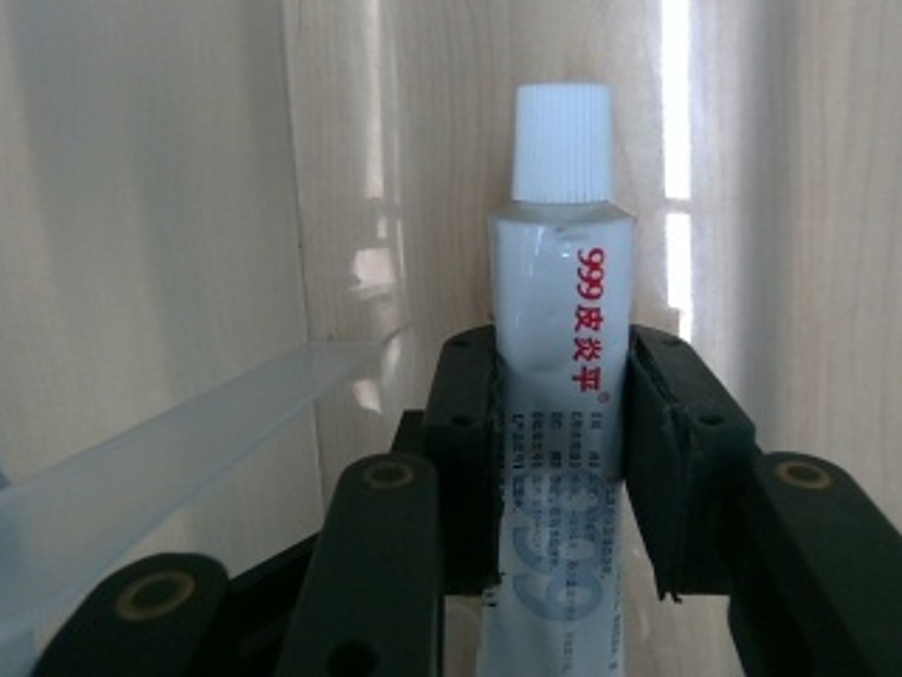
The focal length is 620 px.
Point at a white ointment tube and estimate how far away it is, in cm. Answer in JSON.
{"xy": [562, 232], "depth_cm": 8.2}
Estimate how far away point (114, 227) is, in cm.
12.2
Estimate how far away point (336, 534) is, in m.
0.061
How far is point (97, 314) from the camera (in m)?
0.126
